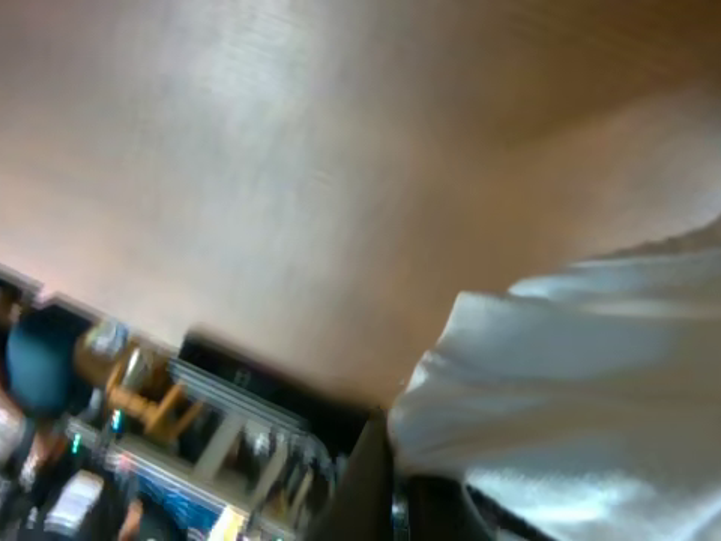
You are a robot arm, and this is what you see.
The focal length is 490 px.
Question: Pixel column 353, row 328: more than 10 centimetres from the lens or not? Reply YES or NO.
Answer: YES

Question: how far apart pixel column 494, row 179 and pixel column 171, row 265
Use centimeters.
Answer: 18.7 centimetres

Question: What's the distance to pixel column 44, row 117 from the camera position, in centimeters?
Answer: 19.3 centimetres

